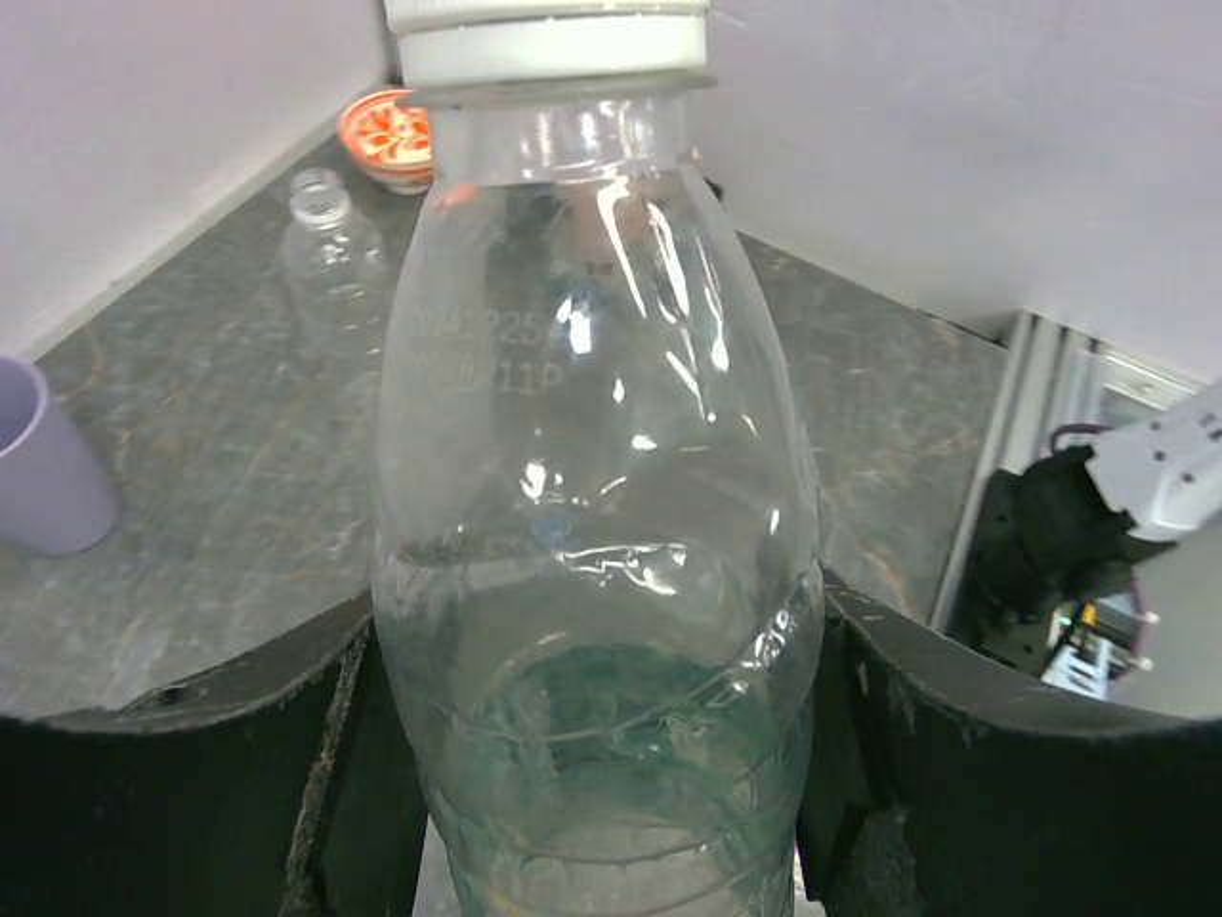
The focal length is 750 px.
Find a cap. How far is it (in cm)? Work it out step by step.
Location: (455, 42)
Edge pixels: (400, 43), (705, 43)
Size in pixels = 705 − 400 = 305 px
True size ≈ 3.1 cm
Depth = focal length × true size / size in pixels = 750 × 3.1 / 305 = 7.6 cm
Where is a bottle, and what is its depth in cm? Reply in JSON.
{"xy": [600, 587], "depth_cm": 7.5}
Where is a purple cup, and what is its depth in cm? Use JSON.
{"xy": [58, 491], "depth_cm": 45.3}
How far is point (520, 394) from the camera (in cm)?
7.6
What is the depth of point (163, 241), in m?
0.672
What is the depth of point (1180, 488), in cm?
40.6
